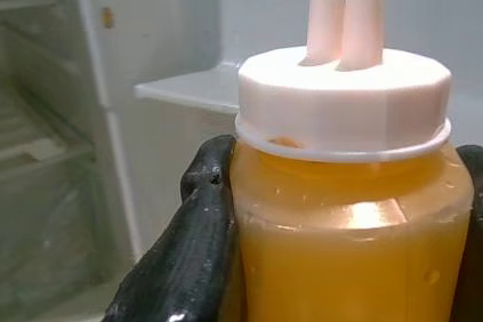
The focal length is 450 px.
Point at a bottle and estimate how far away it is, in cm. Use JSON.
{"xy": [351, 184], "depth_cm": 6.4}
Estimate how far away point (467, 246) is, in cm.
7.3
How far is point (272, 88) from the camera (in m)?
0.064
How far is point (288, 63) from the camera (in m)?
0.071
